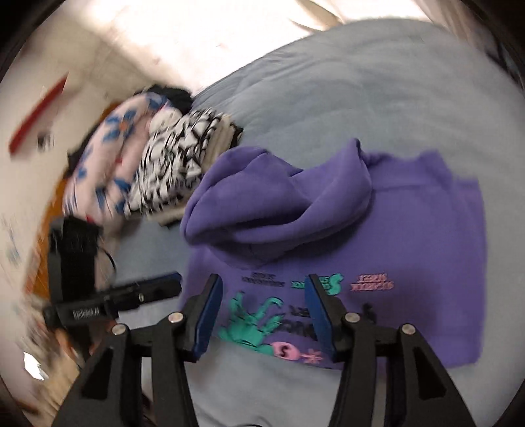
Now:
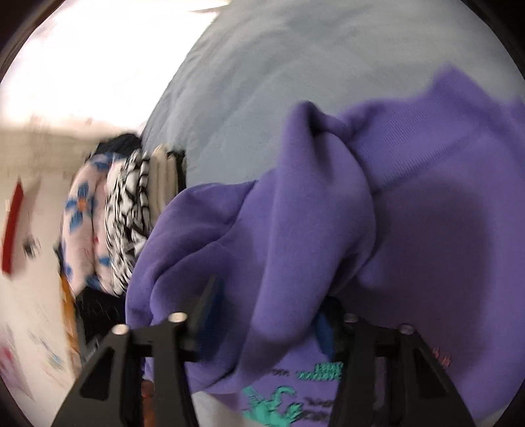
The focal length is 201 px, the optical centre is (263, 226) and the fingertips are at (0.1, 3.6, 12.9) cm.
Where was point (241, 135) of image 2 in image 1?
[298, 138]
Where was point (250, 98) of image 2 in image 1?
[315, 118]
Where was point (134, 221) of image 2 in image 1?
[195, 154]
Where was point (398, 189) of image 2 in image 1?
[382, 193]
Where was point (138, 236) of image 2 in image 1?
[195, 165]
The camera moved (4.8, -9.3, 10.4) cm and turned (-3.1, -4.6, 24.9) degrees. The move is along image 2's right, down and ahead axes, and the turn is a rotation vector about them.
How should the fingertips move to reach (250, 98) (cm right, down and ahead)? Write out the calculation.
Match in image 1: (315, 118)
Lens distortion: too large to triangulate
Depth ~ 25.4 cm
Right of the camera ~ -1.8 cm
Down from the camera ~ -19.0 cm
Offset = (right, down, depth) - fingertips = (-1.8, -19.0, 25.4) - (0.1, 3.6, 12.9) = (-1.9, -22.6, 12.5) cm
Between the fingers? no
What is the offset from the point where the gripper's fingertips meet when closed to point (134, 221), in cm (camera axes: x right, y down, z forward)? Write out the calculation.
Match in image 1: (195, 154)
Lens distortion: too large to triangulate
Depth ~ 28.1 cm
Right of the camera ~ -21.1 cm
Down from the camera ~ -0.8 cm
Offset = (right, down, depth) - fingertips = (-21.1, -0.8, 28.1) - (0.1, 3.6, 12.9) = (-21.2, -4.4, 15.2) cm
Between the fingers? no
